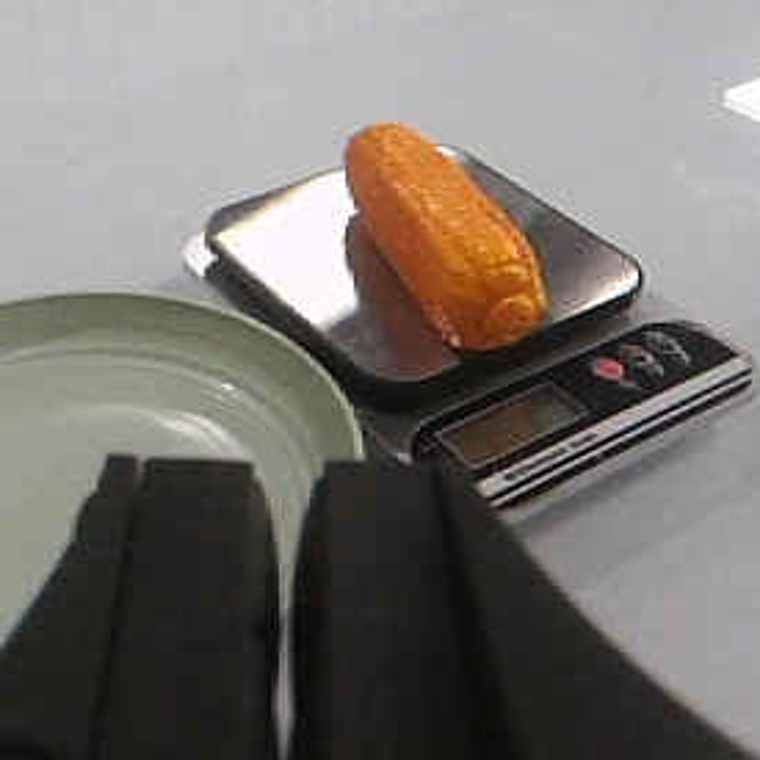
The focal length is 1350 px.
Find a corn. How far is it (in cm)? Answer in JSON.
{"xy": [457, 250], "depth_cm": 47.8}
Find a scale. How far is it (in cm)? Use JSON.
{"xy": [554, 410], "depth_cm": 48.4}
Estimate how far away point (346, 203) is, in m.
0.578
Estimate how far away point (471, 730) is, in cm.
8.2
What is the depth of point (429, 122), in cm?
72.6
